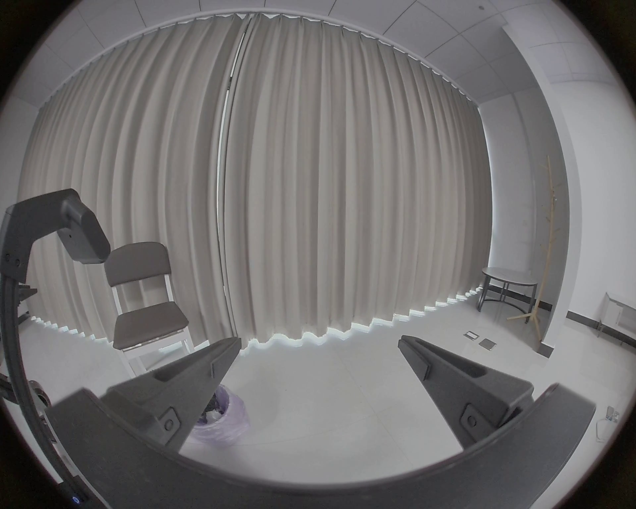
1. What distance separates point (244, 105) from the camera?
about 0.761 m
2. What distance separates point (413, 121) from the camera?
about 1.042 m
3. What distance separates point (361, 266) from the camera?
about 1.198 m
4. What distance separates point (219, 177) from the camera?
about 0.812 m
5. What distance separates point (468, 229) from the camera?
about 1.445 m
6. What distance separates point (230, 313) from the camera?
about 0.979 m
